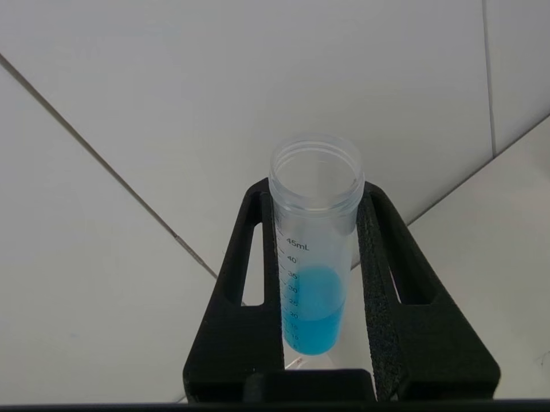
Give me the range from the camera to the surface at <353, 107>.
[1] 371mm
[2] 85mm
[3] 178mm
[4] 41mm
1

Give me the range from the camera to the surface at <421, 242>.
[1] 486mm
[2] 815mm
1

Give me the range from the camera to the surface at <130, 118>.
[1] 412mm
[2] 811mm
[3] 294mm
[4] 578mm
3

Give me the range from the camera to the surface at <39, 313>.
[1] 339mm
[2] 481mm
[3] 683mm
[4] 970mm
1

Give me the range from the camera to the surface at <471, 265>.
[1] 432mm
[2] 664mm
1

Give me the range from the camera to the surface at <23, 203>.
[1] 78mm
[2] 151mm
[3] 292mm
3

